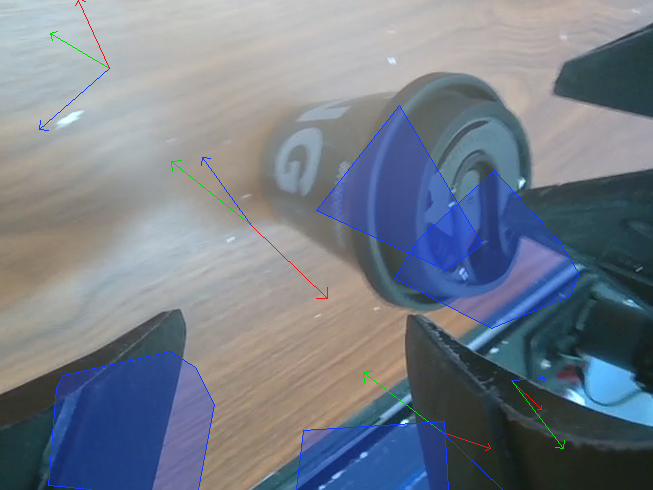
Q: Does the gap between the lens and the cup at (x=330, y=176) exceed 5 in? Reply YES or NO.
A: YES
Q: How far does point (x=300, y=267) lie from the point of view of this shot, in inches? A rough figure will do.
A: Somewhere near 11 in.
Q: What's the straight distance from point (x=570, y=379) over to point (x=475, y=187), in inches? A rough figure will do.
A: The distance is about 17 in.
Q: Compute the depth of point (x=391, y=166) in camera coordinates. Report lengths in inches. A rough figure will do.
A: It's about 6 in away.
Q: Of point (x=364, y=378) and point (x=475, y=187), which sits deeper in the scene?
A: That would be point (x=364, y=378).
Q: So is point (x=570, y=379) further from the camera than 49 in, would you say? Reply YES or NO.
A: NO
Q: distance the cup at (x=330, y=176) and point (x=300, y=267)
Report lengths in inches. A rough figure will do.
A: About 4 in apart.
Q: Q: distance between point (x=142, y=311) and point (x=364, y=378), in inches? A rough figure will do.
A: It comes to 7 in.
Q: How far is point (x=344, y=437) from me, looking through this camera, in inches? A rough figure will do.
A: I'd estimate 13 in.
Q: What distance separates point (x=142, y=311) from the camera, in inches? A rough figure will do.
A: It's 9 in away.
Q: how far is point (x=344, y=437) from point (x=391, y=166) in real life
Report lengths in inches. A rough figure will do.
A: About 9 in.
